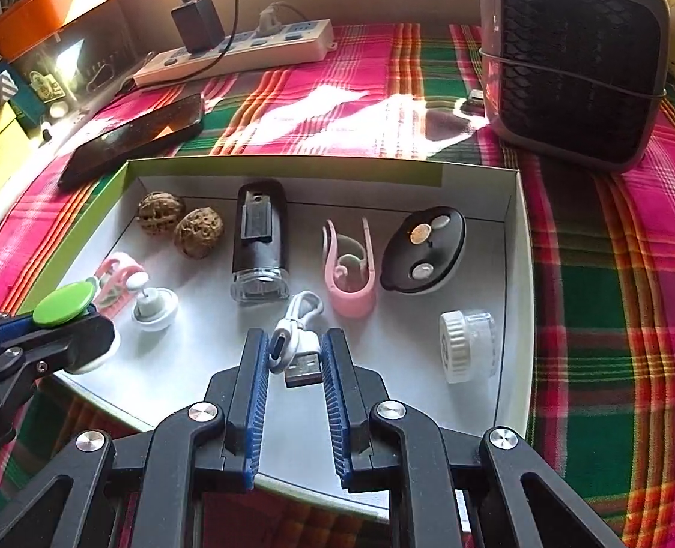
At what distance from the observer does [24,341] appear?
0.103 m

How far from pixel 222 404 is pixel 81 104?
575 millimetres

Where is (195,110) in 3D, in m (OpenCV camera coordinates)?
(-0.124, -0.145, 0.289)

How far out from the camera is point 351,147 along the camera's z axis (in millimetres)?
235

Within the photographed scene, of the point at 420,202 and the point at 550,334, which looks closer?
the point at 550,334

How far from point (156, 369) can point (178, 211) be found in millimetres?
93

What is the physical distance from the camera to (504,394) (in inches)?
4.97

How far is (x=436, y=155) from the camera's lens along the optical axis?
8.58 inches

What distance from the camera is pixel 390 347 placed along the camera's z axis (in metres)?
0.153

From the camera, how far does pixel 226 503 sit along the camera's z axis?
0.123 meters

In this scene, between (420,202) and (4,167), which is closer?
(420,202)

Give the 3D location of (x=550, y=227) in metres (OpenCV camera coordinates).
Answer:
(0.116, -0.022, 0.174)

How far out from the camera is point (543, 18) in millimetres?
134

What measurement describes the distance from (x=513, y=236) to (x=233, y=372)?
0.130m

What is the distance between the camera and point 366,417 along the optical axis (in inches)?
3.14

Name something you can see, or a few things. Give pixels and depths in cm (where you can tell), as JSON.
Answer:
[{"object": "white USB cable", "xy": [297, 346]}, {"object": "white ribbed cap", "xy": [465, 346], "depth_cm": 12.1}]

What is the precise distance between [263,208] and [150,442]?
0.435ft

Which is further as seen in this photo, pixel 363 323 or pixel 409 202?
pixel 409 202
